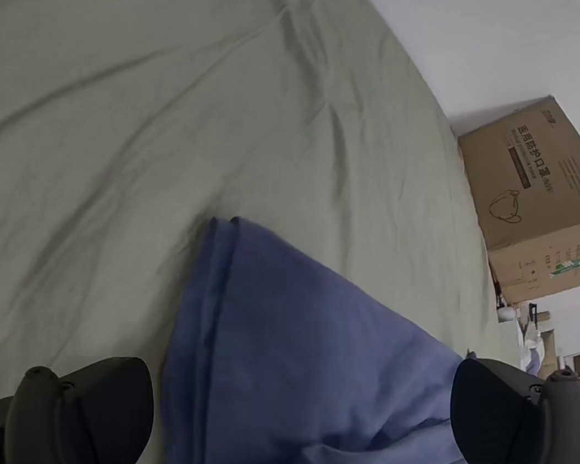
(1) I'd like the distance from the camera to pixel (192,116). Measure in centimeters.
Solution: 15.7 cm
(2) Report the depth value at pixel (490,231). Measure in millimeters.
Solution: 915 mm
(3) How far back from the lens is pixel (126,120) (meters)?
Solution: 0.126 m
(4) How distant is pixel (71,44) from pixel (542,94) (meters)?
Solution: 1.485 m
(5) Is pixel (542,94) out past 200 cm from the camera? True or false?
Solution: False
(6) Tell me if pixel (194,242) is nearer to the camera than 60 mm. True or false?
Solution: False
